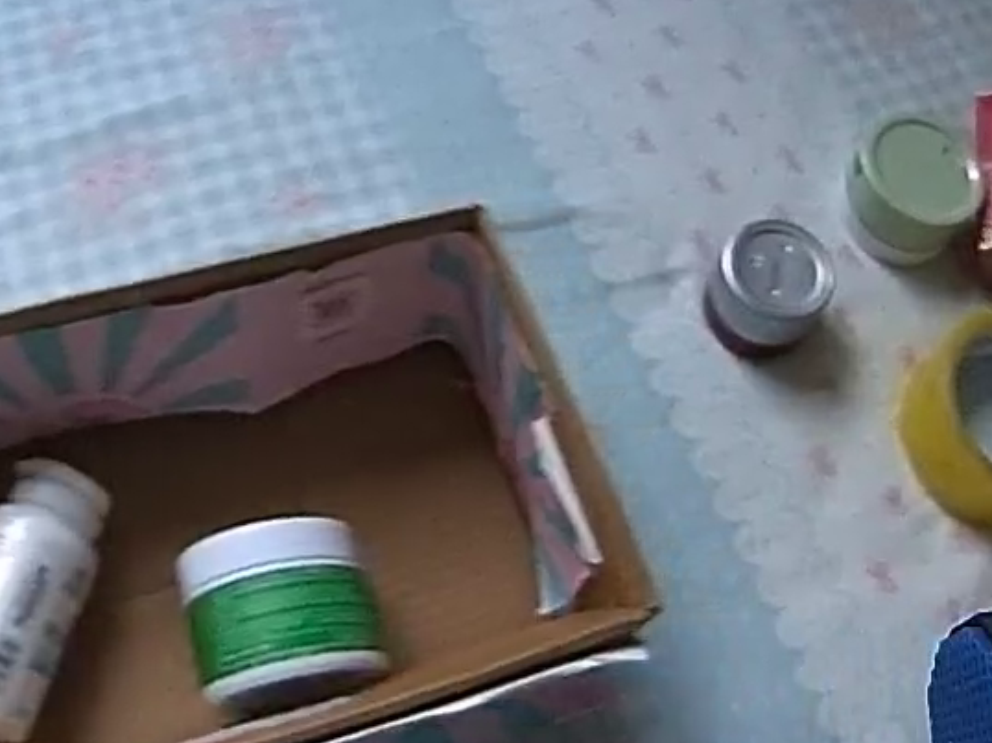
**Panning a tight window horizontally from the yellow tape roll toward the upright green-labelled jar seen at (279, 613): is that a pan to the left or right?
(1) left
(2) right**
(1) left

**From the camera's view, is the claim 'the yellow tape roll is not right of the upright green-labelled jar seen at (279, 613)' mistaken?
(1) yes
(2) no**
(1) yes

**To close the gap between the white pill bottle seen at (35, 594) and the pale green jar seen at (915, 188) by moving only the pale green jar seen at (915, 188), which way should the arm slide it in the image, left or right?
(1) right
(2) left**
(2) left

